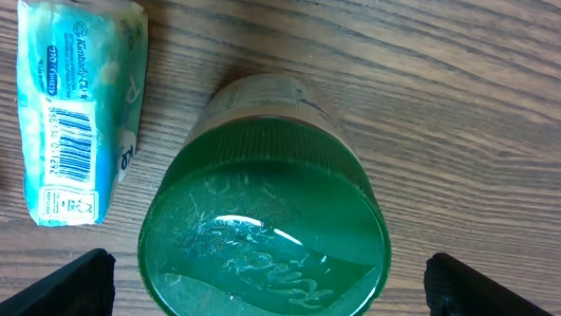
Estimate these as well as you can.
**Question:** quick q: point x=255, y=200 under 200 millimeters from the cam? Write 1 for yes and 0 for no.
**Answer:** 1

**Question:** From the camera, how far is point x=173, y=148 (mm)?
**Answer:** Approximately 166 millimeters.

**Question:** Need the camera-distance difference: point x=540, y=22 minus point x=237, y=153. [mm]
**Answer:** My estimate is 66 millimeters.

**Question:** Of point x=125, y=183 and point x=27, y=123, which has the smaller depth?
**Answer:** That would be point x=27, y=123.

**Question:** How far away from the viewer does point x=106, y=311 sit (mm)?
**Answer:** That's 92 millimeters.

**Question:** So how far is point x=106, y=311 from point x=27, y=123 (mm)?
**Answer:** That's roughly 63 millimeters.

